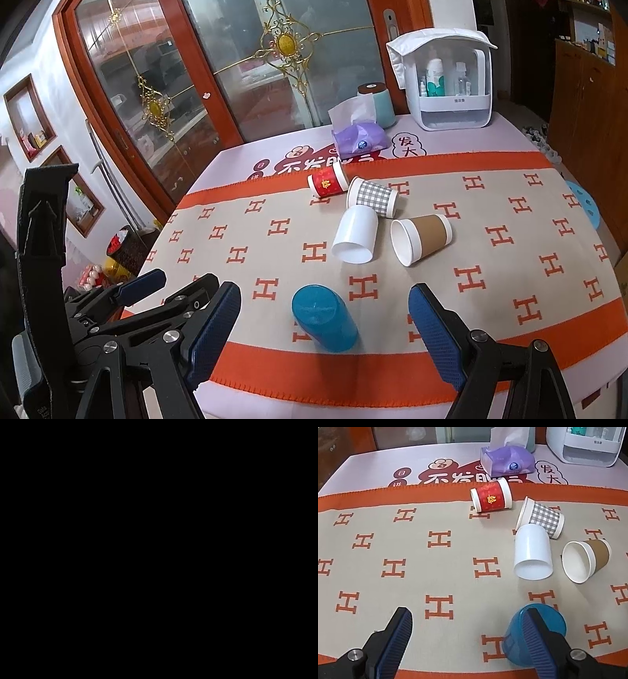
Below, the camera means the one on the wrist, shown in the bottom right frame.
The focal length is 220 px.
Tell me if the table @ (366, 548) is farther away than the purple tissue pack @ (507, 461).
No
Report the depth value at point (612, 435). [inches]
22.4
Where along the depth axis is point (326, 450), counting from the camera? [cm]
80.5
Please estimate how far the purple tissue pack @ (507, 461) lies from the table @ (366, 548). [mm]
429
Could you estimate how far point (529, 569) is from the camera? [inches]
14.7
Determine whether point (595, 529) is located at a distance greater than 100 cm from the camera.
No
